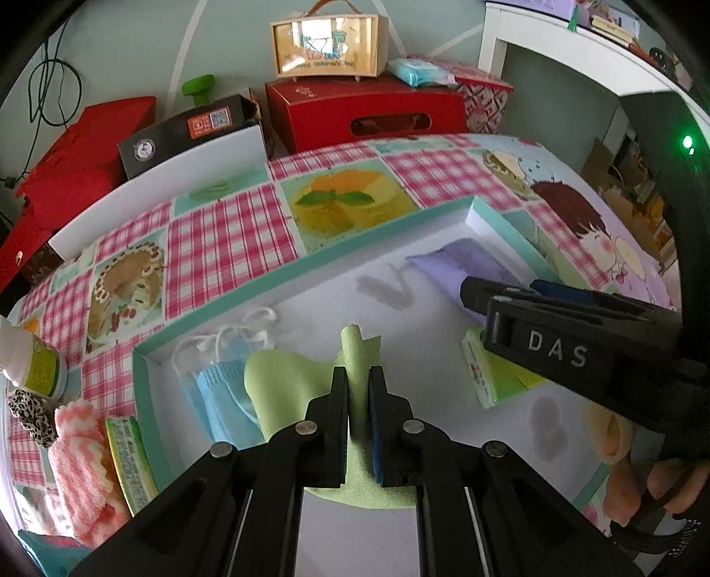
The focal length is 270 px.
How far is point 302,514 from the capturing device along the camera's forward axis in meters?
0.116

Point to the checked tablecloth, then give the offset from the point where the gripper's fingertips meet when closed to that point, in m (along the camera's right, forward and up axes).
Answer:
(222, 231), offset (-0.121, 0.093, 0.103)

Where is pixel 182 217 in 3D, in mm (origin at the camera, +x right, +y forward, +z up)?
(-178, 233, 91)

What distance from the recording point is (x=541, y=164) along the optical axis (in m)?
0.289

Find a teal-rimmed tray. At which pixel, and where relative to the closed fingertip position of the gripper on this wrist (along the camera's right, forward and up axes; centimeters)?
[229,302], offset (-7.8, 2.9, 3.7)

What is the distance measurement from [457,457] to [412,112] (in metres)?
0.477

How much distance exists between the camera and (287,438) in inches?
2.77

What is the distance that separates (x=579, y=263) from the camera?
0.205m

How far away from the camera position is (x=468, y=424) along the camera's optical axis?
0.140 m

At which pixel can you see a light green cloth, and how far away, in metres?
[284, 377], 0.130 metres

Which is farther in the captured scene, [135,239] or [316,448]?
[135,239]

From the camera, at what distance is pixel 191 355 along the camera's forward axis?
0.517 ft

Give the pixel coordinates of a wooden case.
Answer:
[329,45]

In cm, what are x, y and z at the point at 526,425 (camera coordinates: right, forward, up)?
(11.0, 13.5, -7.7)

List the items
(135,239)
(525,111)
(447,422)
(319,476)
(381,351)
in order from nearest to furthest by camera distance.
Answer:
(319,476) → (447,422) → (381,351) → (135,239) → (525,111)

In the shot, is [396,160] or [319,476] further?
[396,160]

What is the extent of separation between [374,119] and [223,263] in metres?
0.329

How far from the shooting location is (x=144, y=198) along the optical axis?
0.269 meters

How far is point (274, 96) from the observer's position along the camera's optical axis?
14.28 inches

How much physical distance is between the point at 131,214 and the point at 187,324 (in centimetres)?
27.7

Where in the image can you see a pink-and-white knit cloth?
(84, 453)

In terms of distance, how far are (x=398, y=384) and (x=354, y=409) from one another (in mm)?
59

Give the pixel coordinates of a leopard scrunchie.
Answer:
(27,413)
